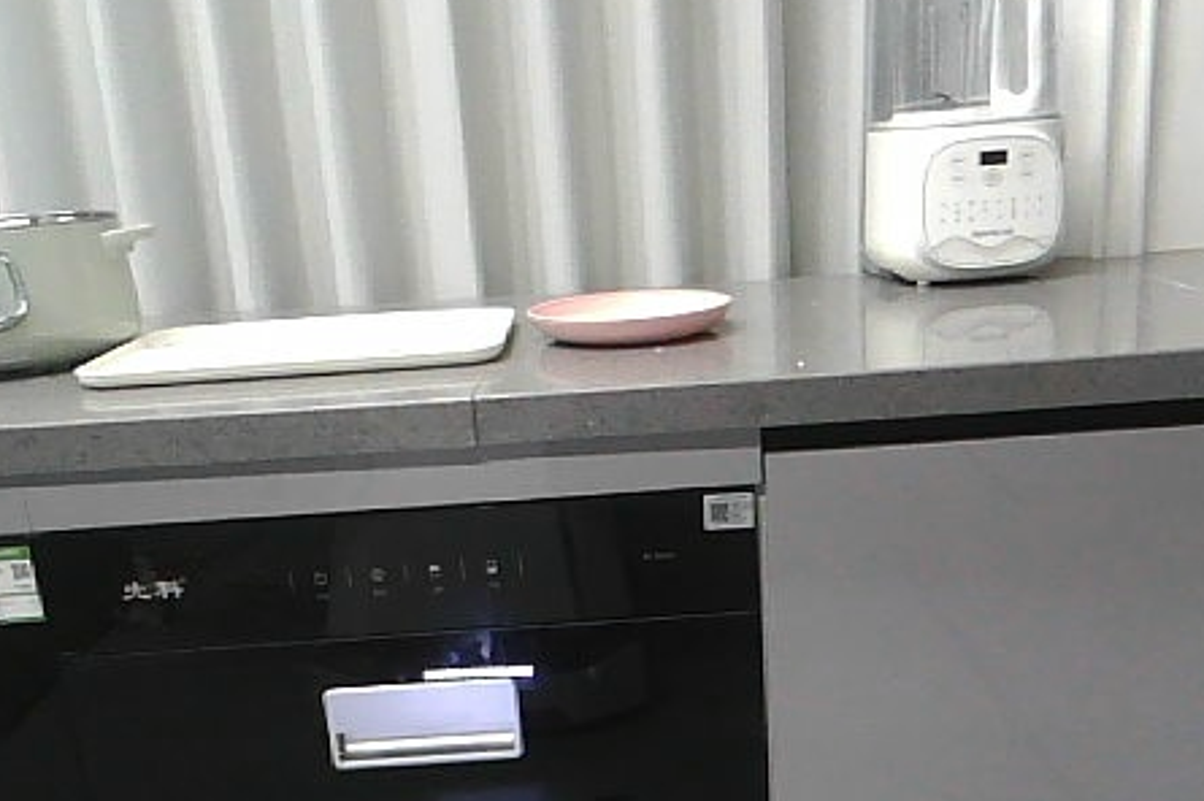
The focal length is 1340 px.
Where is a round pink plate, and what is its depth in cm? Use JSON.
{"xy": [656, 317], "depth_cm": 119.3}
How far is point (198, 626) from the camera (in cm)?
111.4
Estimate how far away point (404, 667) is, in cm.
113.2
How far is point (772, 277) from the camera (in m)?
1.639
